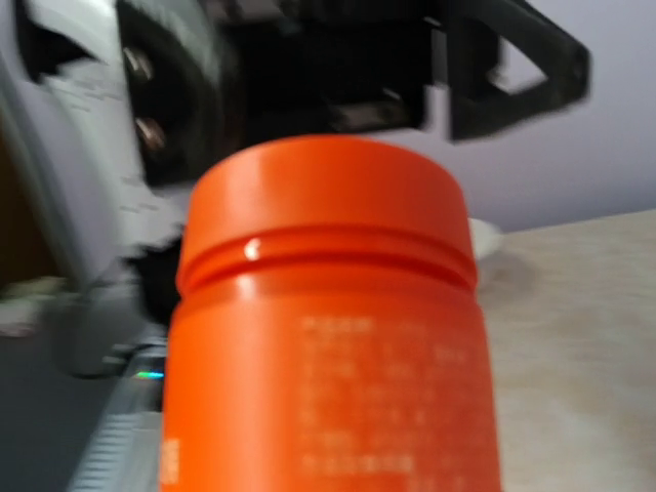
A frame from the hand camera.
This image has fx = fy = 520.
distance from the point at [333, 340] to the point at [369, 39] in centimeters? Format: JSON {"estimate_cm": 15.7}
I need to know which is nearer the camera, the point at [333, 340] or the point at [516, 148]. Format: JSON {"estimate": "point at [333, 340]"}
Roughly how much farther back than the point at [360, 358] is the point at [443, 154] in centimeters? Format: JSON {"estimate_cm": 63.7}
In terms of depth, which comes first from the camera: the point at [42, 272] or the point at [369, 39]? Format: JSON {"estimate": "point at [369, 39]"}
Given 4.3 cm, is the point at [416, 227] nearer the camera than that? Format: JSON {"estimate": false}
